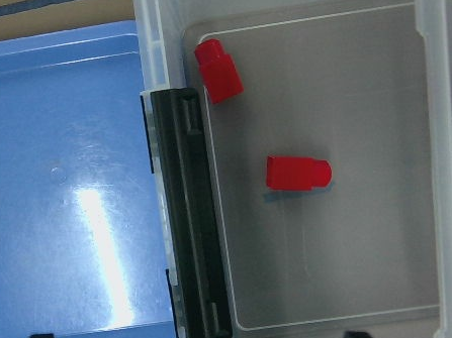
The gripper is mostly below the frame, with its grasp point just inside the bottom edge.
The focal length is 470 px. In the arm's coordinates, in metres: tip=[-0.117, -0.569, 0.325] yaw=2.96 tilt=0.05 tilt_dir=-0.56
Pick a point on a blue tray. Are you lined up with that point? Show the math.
Blue tray: pixel (26, 129)
Where the gripper would land: (195, 235)
Offset right in the image ≈ -0.171 m
Offset up in the image ≈ 0.071 m
Image right, in the arm's axes = (cos(yaw), sin(yaw)) = (cos(2.96), sin(2.96)) = (-0.984, 0.181)
Image up, in the arm's axes = (-sin(yaw), cos(yaw)) = (-0.181, -0.984)
Move = offset right · image right + offset up · image up = -0.171 · (-0.984, 0.181) + 0.071 · (-0.181, -0.984) = (0.155, -0.101) m
Target = tip + move = (-0.117, -0.569) + (0.155, -0.101) = (0.038, -0.670) m
Length of the move = √(0.155² + (-0.101)²) = 0.185 m
Lined up (within 0.02 m)? 0.185 ≥ 0.02, so no
